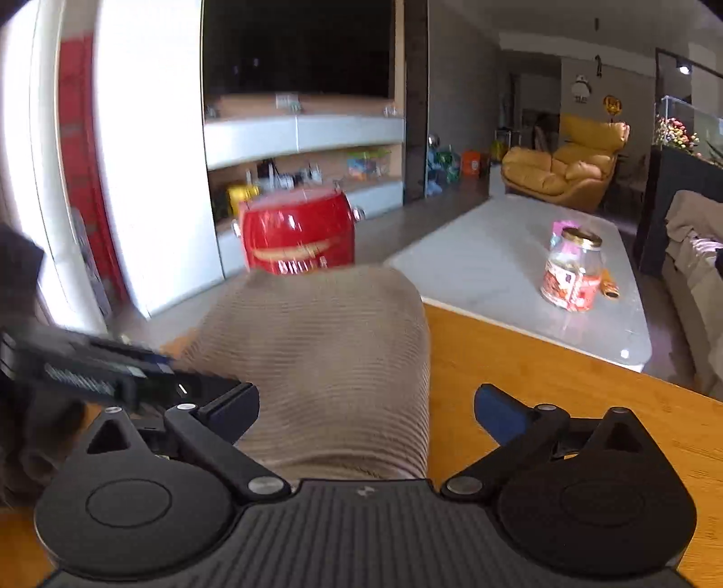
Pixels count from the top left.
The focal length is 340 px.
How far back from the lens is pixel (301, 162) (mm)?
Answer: Approximately 2154 mm
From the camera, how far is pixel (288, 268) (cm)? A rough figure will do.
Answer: Approximately 66 cm
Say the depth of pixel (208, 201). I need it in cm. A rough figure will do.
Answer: Approximately 140 cm
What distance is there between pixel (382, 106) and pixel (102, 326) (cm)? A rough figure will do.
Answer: Approximately 242 cm
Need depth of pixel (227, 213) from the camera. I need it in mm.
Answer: Approximately 1633 mm
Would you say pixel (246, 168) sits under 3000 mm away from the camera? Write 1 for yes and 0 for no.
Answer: 1
